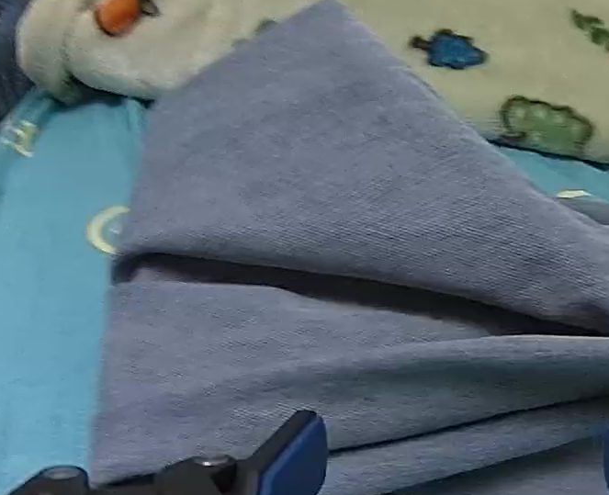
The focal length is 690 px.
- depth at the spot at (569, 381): 7.3 inches.
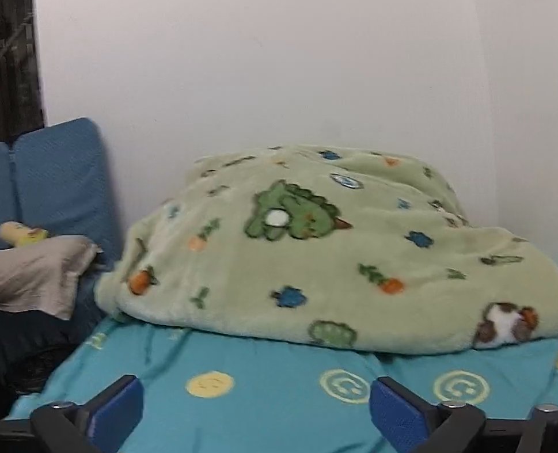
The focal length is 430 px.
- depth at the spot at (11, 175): 48.9 inches.
